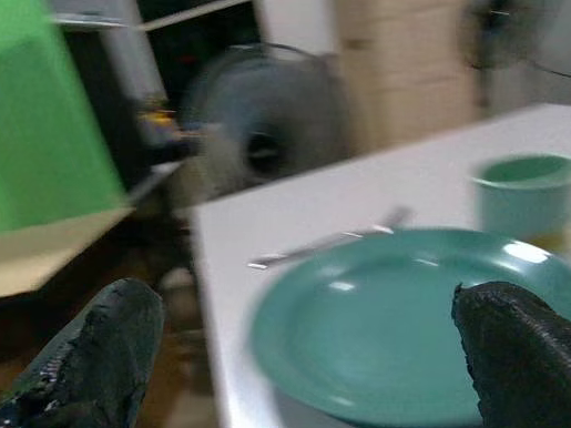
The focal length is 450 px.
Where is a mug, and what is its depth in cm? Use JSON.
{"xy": [533, 196], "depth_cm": 34.4}
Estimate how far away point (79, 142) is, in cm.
85.9
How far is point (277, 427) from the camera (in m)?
0.288
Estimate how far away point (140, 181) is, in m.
0.984
